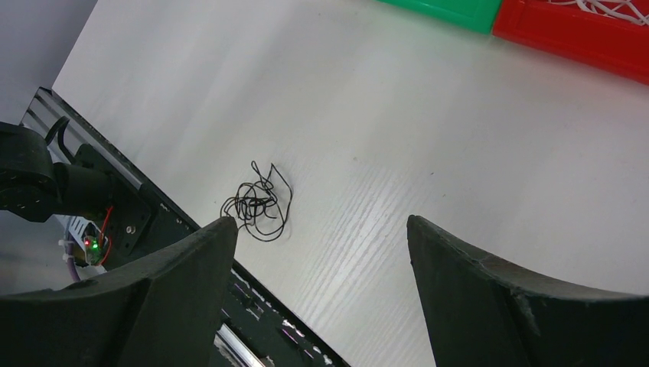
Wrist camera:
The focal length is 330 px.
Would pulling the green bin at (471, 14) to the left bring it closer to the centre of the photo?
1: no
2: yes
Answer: 2: yes
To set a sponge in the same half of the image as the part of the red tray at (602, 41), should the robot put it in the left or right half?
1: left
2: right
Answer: 2: right
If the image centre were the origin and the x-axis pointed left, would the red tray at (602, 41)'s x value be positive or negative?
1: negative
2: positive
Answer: 1: negative
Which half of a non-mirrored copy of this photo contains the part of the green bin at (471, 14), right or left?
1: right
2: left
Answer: 1: right
